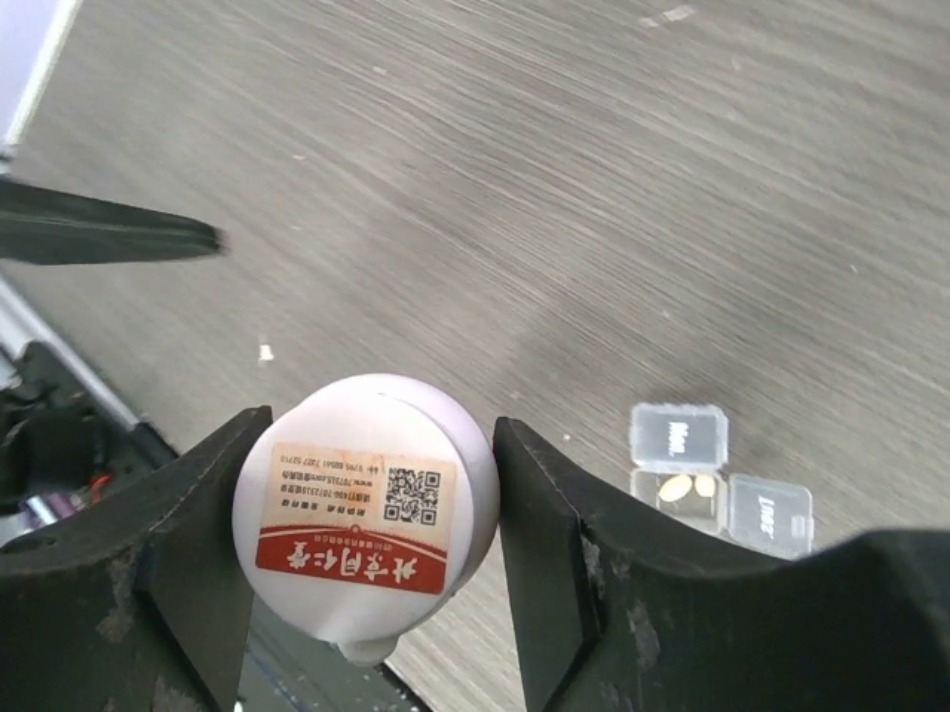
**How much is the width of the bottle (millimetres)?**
~45mm.

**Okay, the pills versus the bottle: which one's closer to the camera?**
The bottle.

